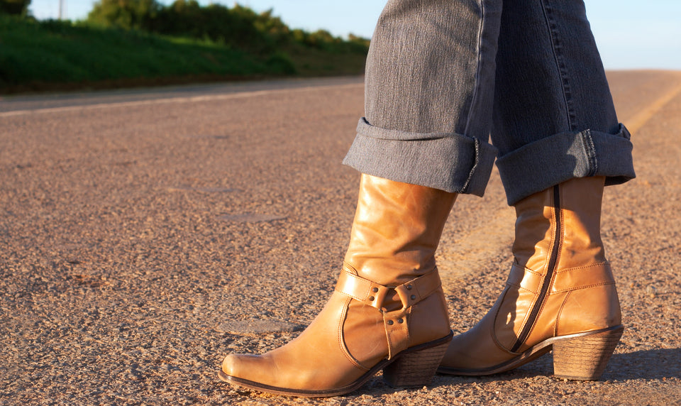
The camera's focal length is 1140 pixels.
how far away is the rolled denim cuff at 422,158 from the camera in this shot
I need it in centimeters. Reply in plain English.
Answer: The rolled denim cuff at 422,158 has a depth from the camera of 127cm.
please estimate depth for the tan leather boot at 368,304
I need it in centimeters. Reply in plain English.
Answer: Measured from the camera, the tan leather boot at 368,304 is 133cm away.
Is the boot shaft at 396,230 nearer than 200cm to the camera or not? Return a boolean.
Answer: true
So is the spot at pixel 529,86 further from the camera than 55cm, would you say? Return a boolean.
Answer: true
Distance from camera to the zipper on boot at 549,272: does it exceed 180cm? Return a boolean.
Answer: false
Could you estimate how far the boot sole at 394,372 is from the camera, in centimeters? Reply in plain English.
Answer: As far as I can tell, the boot sole at 394,372 is 136cm from the camera.
the spot at pixel 247,321 further from lens than the spot at pixel 598,143
Return a boolean.
Answer: true
What's the depth to the boot harness strap at 379,295, in centimeters? Reply in plain English.
Answer: As far as I can tell, the boot harness strap at 379,295 is 132cm from the camera.
